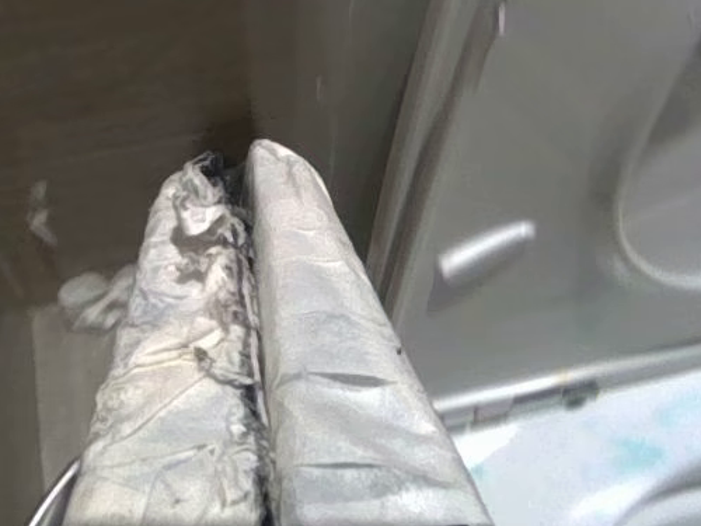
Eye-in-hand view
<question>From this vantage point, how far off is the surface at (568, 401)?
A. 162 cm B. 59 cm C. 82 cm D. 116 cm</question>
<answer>B</answer>
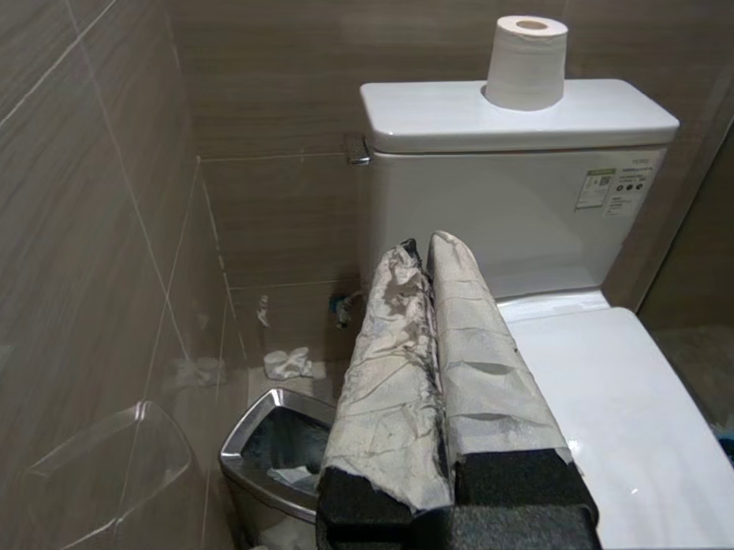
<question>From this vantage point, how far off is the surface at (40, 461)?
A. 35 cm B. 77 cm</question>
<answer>A</answer>
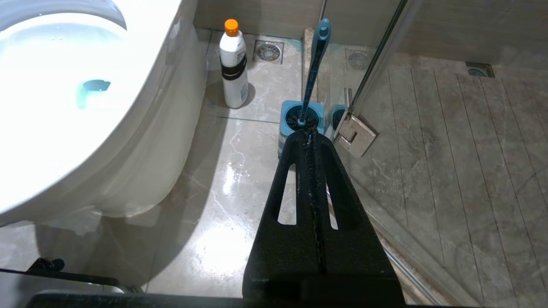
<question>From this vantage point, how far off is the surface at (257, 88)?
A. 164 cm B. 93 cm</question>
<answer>B</answer>
